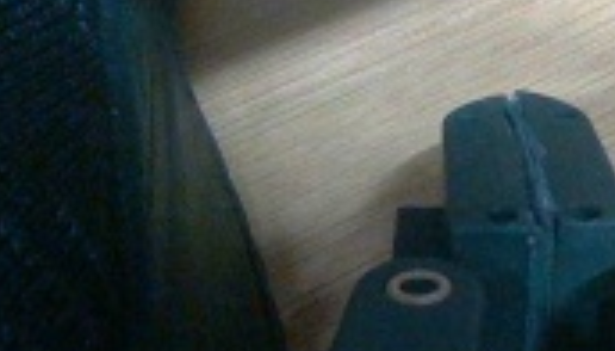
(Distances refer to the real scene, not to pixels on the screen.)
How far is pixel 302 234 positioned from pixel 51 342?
0.041m

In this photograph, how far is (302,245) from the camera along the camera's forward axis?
0.391ft

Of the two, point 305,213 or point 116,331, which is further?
point 305,213

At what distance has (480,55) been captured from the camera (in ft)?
0.428

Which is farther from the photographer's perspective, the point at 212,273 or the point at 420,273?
the point at 212,273

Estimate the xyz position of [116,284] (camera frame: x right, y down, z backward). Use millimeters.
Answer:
(-19, 11, -86)

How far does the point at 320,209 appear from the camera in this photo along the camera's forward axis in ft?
0.400

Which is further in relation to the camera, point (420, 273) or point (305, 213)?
point (305, 213)

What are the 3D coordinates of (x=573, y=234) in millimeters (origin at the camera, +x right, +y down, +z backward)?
(26, 6, -73)

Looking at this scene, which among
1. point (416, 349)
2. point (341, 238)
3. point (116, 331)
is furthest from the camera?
point (341, 238)

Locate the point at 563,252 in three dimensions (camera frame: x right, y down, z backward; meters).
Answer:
(0.025, 0.008, -0.074)

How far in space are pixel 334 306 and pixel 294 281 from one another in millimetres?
10

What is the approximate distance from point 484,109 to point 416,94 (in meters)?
0.033

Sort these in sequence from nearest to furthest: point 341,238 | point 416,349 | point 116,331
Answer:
1. point 416,349
2. point 116,331
3. point 341,238

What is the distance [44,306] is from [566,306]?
0.058m

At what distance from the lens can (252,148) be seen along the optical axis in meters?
0.130

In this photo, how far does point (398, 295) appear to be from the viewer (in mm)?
71

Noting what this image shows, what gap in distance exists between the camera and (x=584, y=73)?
0.125m

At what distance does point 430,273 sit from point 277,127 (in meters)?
0.063

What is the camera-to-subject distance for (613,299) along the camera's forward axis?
0.071 m

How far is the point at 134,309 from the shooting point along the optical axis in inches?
3.32

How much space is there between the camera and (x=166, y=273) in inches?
3.45

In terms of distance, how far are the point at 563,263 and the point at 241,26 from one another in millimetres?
87
